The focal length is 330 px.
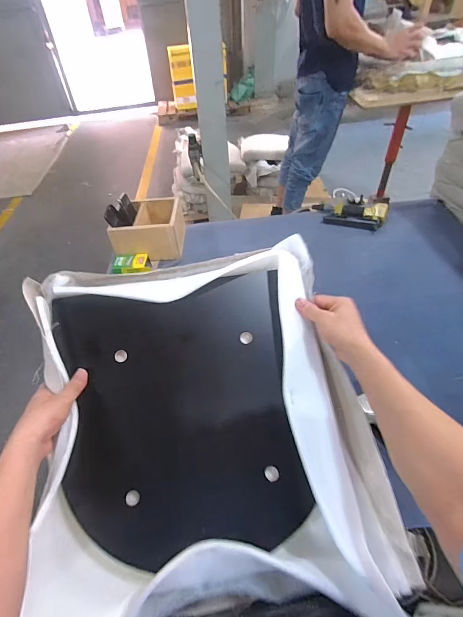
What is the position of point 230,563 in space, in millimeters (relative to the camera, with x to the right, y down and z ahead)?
(-4, 366, 478)

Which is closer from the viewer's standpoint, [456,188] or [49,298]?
[49,298]

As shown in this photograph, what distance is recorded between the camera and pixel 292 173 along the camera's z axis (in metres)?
1.609

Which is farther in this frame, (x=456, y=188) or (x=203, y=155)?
(x=203, y=155)

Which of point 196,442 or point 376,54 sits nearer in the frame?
point 196,442

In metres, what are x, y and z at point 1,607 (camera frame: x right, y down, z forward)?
(-0.229, 0.297, 0.311)

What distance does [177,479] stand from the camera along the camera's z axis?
52.3cm

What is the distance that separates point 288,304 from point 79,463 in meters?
0.427

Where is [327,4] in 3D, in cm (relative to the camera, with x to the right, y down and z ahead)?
(30.4, -98.8, 110.1)

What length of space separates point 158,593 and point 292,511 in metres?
0.218

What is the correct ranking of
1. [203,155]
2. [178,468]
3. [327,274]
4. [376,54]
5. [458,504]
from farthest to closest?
1. [203,155]
2. [376,54]
3. [327,274]
4. [178,468]
5. [458,504]

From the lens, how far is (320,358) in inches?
22.93

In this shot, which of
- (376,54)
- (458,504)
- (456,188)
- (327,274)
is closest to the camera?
(458,504)

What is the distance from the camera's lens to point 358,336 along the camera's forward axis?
516 millimetres

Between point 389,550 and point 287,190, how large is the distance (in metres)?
1.471

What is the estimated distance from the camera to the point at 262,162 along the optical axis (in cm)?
238.5

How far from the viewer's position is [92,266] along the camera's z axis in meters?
2.575

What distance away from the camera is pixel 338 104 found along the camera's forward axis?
135.8cm

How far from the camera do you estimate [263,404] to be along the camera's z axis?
0.568 m

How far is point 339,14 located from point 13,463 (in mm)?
1482

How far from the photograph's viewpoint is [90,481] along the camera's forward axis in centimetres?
49.5

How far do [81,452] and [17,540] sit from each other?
148 millimetres

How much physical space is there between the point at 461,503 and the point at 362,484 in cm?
20.3
